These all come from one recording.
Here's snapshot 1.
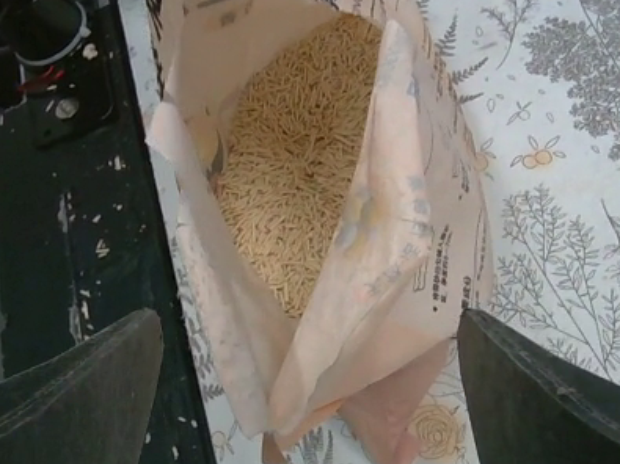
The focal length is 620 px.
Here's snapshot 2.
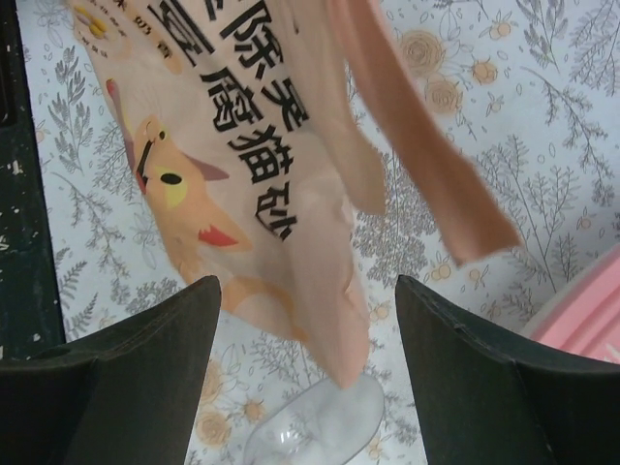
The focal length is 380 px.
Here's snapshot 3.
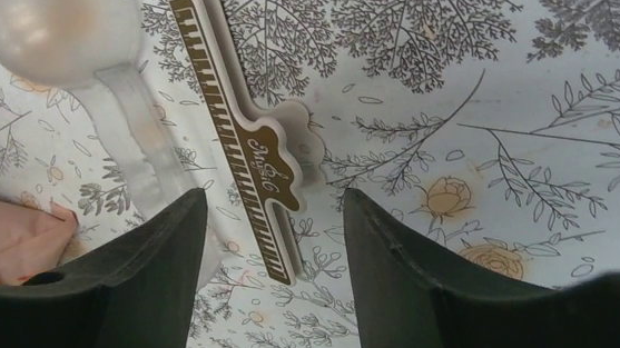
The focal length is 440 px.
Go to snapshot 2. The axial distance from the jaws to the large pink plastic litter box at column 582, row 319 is 0.02 m.
